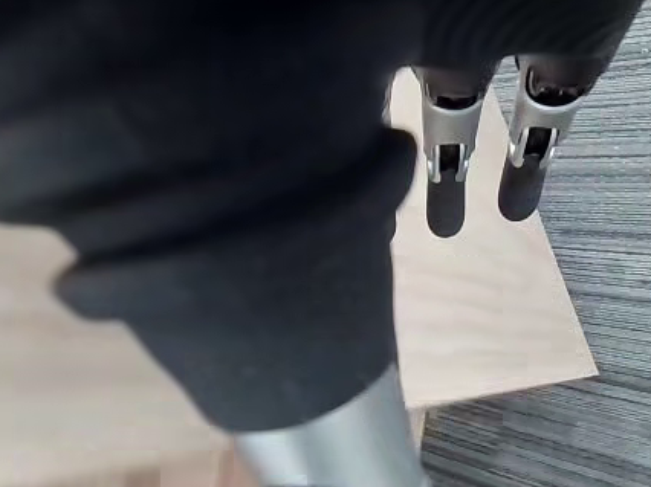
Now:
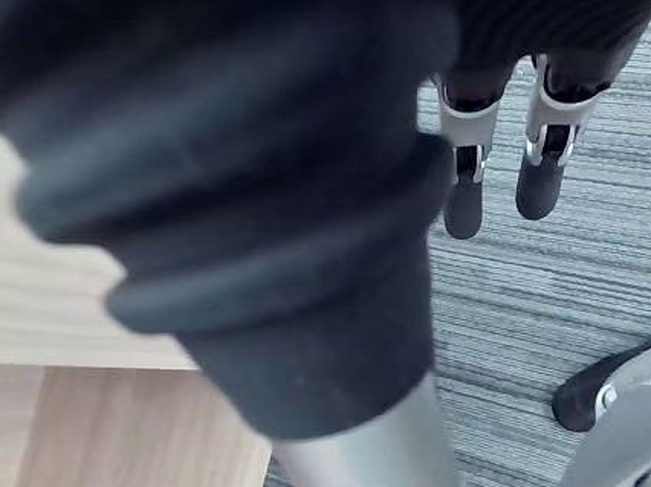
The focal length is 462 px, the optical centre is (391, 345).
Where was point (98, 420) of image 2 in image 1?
hidden
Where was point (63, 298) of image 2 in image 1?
hidden
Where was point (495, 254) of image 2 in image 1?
[630, 246]
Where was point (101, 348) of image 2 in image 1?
hidden
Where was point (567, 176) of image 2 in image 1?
out of view
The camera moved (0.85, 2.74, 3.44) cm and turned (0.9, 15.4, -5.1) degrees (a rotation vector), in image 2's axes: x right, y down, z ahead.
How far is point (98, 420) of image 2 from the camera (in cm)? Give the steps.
In image 1: hidden, so can't triangulate
Depth by eye: about 63.8 cm
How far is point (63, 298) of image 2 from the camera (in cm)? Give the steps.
In image 1: hidden, so can't triangulate
Depth by eye: about 30.5 cm
